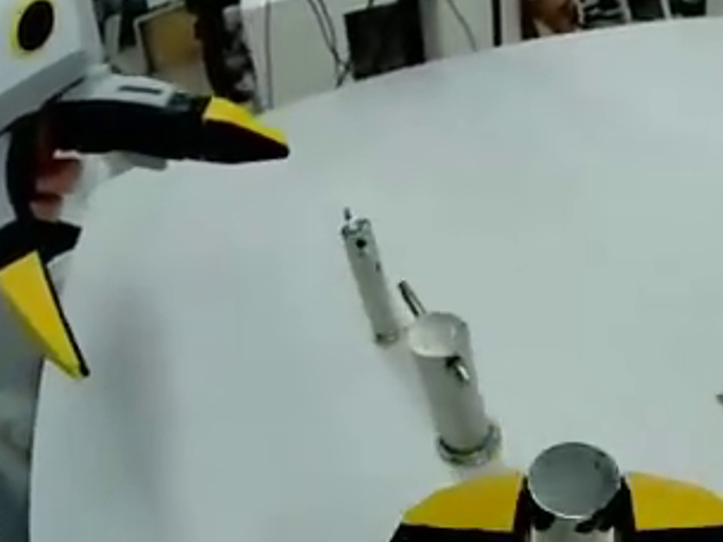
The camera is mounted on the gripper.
The camera's distance to the surface at 153,153 comes out to 9.7 inches.
distance from the surface at 583,333 to the surface at 403,284 is roughly 3.9 inches
Between the surface at 405,91 and the surface at 403,284, the lens is nearest to the surface at 403,284.
Comparing the surface at 583,333 and the surface at 538,476, the smaller distance from the camera belongs to the surface at 538,476.
Between the surface at 533,115 and the surface at 165,438, the one that lies farther from the camera is the surface at 533,115.
